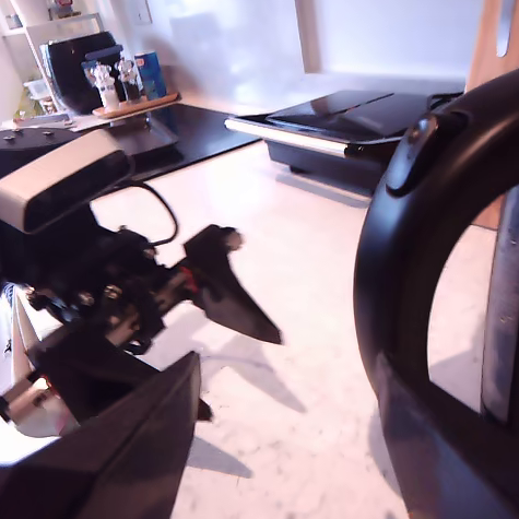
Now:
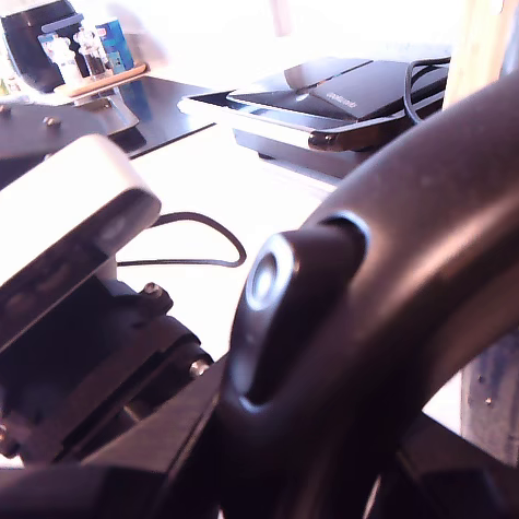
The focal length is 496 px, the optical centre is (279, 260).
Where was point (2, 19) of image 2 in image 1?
[49, 46]
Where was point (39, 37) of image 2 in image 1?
[82, 64]
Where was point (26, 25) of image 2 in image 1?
[70, 53]
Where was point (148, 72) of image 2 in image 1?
[179, 100]
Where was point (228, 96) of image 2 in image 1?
[267, 118]
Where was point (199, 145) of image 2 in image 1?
[231, 163]
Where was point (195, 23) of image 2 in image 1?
[229, 57]
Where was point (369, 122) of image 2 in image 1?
[394, 139]
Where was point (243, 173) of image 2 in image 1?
[274, 185]
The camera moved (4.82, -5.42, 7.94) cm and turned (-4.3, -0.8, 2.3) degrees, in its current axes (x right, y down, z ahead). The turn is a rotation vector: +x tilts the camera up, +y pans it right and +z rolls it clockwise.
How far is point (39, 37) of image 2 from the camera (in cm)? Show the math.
Same point in image 1: (82, 64)
Lens distortion: small
Without the rotation = (82, 64) rotated by (4.3, 0.8, -2.3) degrees = (75, 29)
Parallax in x = 75 - 39 = 36 px
Pixels from centre = 75 - 279 = -204 px
Depth = (focal length · move right - pixels from centre · move ahead) / parallax = (496 · 4.82 - (-204) · 7.94) / 36 = (2390.72 - (-1619.76)) / 36 = 4010.48 / 36 = 111.4 cm
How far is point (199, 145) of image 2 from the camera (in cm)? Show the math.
Same point in image 1: (231, 163)
Lens distortion: small
Without the rotation = (231, 163) rotated by (4.3, 0.8, -2.3) degrees = (233, 126)
Parallax in x = 233 - 199 = 34 px
Pixels from centre = 233 - 279 = -46 px
Depth = (focal length · move right - pixels from centre · move ahead) / parallax = (496 · 4.82 - (-46) · 7.94) / 34 = (2390.72 - (-365.24)) / 34 = 2755.96 / 34 = 81.1 cm
